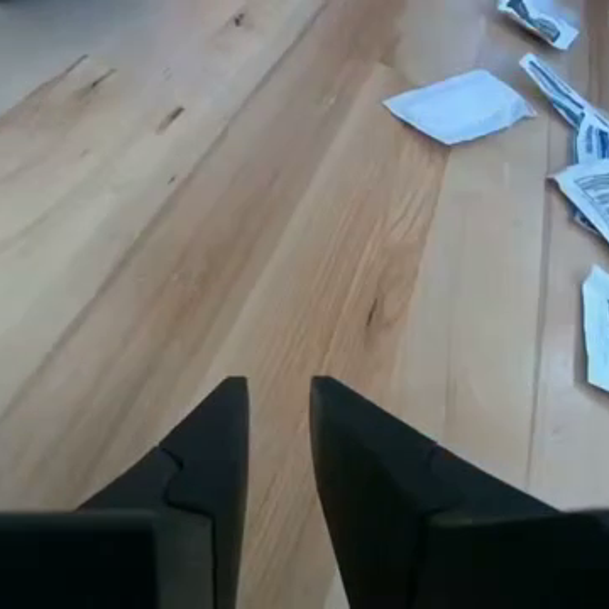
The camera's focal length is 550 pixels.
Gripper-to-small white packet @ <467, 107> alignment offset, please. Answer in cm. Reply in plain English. To line the gripper up with the small white packet @ <467, 107>, it should move 9.7 cm right and 5.7 cm up.
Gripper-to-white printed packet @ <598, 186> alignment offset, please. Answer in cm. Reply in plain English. To line the gripper up with the white printed packet @ <598, 186>, it should move 15.2 cm right and 2.4 cm up.
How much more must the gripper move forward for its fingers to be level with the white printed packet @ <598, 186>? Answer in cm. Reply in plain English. The along-axis distance from the fingertips to the white printed packet @ <598, 186> works out to 15.0 cm.
